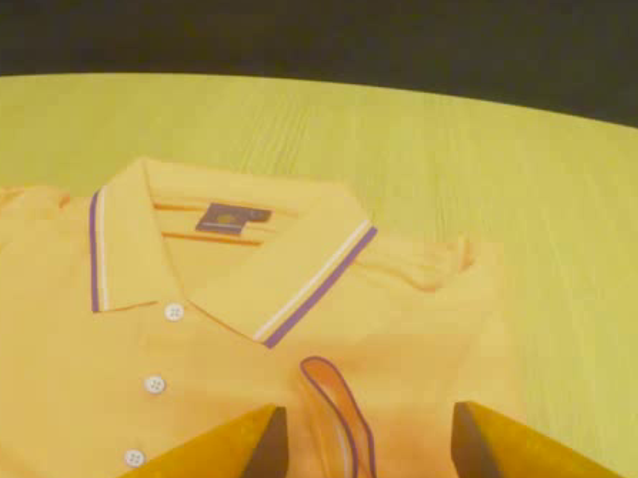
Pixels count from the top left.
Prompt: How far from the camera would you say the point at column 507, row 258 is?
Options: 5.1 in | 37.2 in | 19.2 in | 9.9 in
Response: 9.9 in

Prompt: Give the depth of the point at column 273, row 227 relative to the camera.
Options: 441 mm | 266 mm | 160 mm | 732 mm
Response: 266 mm

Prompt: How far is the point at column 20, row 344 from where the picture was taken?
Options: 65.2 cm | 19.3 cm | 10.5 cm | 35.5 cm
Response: 19.3 cm

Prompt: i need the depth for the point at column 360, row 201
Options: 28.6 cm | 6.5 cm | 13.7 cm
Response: 28.6 cm

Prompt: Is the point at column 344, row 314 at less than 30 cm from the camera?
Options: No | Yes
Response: Yes

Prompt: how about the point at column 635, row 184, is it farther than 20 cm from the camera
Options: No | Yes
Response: Yes

